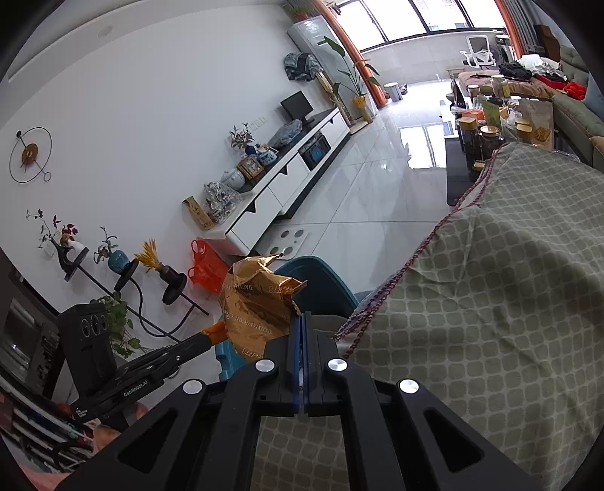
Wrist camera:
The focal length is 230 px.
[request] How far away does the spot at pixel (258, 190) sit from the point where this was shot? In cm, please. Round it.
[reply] About 160cm.
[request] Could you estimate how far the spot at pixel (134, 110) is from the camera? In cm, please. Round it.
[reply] The spot at pixel (134, 110) sits about 110cm away.
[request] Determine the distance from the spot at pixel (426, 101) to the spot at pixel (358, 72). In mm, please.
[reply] Around 1020mm, point to point.
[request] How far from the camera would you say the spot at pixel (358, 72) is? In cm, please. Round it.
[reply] Its depth is about 240cm.
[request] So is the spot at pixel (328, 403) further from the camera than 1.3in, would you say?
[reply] yes
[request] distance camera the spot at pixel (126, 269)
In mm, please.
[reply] It's roughly 1068mm from the lens.
